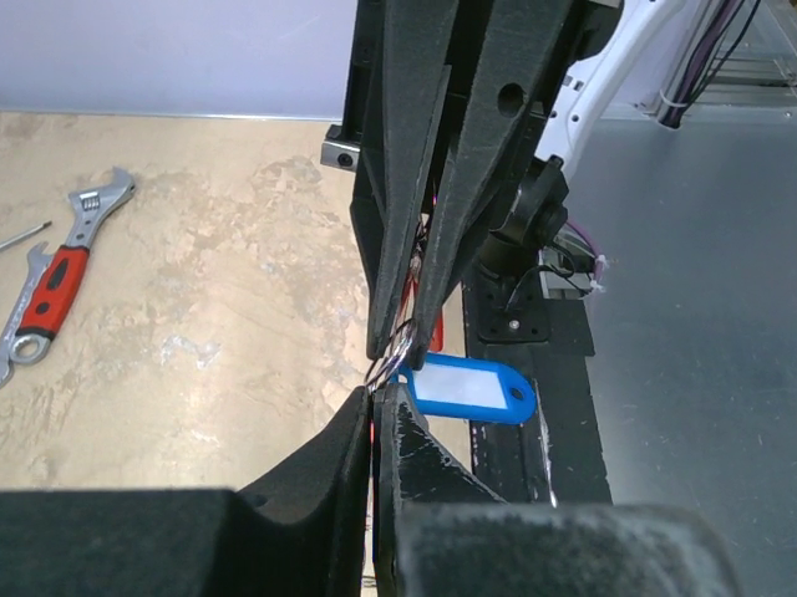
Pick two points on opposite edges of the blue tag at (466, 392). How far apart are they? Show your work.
Actual size ≈ 1.8 cm
Edges: (464, 418), (471, 358)
Size in pixels = √((471 − 464)² + (418 − 358)²) = 60 px
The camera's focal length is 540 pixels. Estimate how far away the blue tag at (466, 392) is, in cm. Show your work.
Distance = focal length × actual size / size in pixels = 540 × 1.8 / 60 = 16.2 cm
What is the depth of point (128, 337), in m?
0.515
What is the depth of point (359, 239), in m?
0.193
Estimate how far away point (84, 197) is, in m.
0.600
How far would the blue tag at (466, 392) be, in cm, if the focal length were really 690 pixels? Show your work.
Distance = focal length × actual size / size in pixels = 690 × 1.8 / 60 = 20.7 cm
